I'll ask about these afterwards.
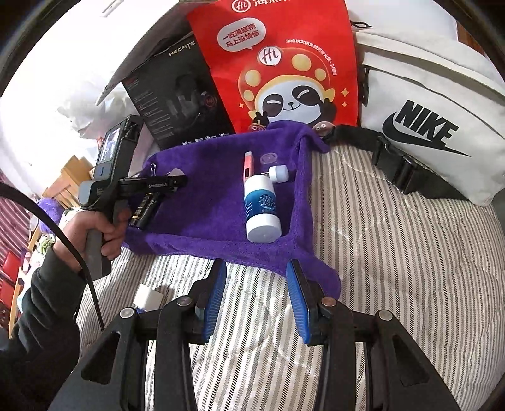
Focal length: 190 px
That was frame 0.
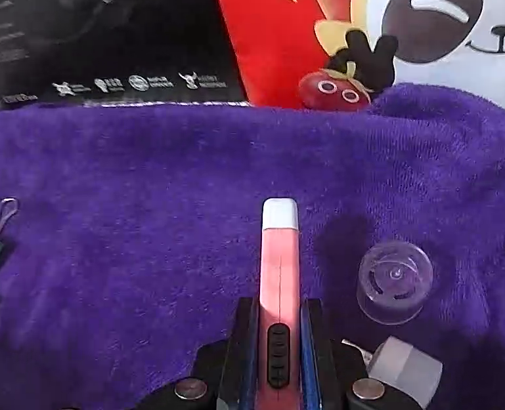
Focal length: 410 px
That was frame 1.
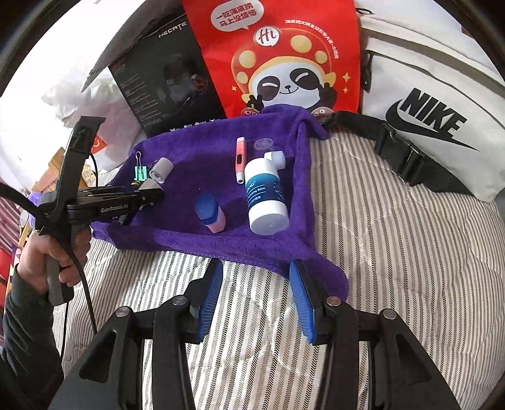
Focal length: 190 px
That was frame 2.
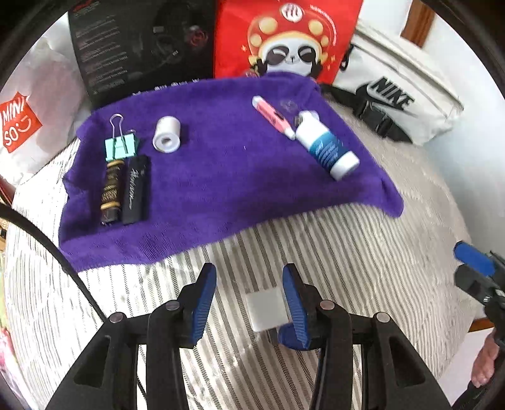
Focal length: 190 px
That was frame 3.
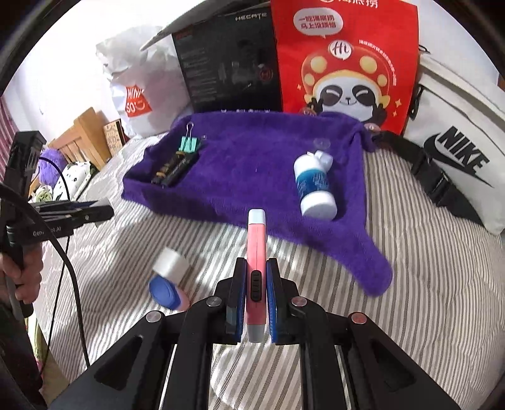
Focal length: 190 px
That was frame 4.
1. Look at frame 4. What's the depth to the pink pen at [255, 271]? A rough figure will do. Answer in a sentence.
From where the picture was taken, the pink pen at [255, 271] is about 114 millimetres away.
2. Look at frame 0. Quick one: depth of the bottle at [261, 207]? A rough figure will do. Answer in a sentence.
From where the picture was taken, the bottle at [261, 207] is about 198 millimetres away.
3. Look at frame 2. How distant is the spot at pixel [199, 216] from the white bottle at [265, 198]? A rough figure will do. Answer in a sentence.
The estimated distance from the spot at pixel [199, 216] to the white bottle at [265, 198] is 65 millimetres.
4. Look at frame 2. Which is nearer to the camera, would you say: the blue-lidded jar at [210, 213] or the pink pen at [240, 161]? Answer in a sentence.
Between the pink pen at [240, 161] and the blue-lidded jar at [210, 213], the nearer to the camera turns out to be the blue-lidded jar.
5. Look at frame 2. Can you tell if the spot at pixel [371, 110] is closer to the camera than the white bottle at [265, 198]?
no
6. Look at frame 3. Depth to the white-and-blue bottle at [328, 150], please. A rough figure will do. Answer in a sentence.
The white-and-blue bottle at [328, 150] appears at a camera distance of 183 millimetres.
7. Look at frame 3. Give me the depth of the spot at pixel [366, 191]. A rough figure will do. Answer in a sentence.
Judging by eye, the spot at pixel [366, 191] is 178 millimetres from the camera.
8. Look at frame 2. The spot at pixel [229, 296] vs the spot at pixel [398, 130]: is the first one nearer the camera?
yes
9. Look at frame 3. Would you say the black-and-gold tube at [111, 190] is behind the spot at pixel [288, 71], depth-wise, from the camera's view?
no
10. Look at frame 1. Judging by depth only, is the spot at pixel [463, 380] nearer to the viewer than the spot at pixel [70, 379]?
yes
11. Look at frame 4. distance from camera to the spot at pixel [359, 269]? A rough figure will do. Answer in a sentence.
From the lens, the spot at pixel [359, 269] is about 152 millimetres away.
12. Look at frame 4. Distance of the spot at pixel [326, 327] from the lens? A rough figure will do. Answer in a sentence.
In camera coordinates, the spot at pixel [326, 327] has a depth of 62 millimetres.
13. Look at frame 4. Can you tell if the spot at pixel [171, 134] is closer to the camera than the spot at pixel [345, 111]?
no
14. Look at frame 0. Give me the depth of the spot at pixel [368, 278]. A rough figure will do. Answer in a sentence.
The distance from the camera to the spot at pixel [368, 278] comes out to 159 millimetres.
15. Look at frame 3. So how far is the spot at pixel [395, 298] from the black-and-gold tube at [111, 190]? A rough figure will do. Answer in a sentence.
The segment joining the spot at pixel [395, 298] and the black-and-gold tube at [111, 190] has a length of 322 millimetres.
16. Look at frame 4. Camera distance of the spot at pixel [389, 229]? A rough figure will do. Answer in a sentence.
Along the camera's viewing axis, the spot at pixel [389, 229] is 185 millimetres out.
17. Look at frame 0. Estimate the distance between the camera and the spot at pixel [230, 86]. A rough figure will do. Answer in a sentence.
The picture puts the spot at pixel [230, 86] at a depth of 268 millimetres.
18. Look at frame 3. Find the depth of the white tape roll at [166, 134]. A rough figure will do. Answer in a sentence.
Relative to the camera, the white tape roll at [166, 134] sits at a depth of 175 millimetres.
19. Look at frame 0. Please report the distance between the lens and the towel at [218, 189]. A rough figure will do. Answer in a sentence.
The picture puts the towel at [218, 189] at a depth of 290 millimetres.
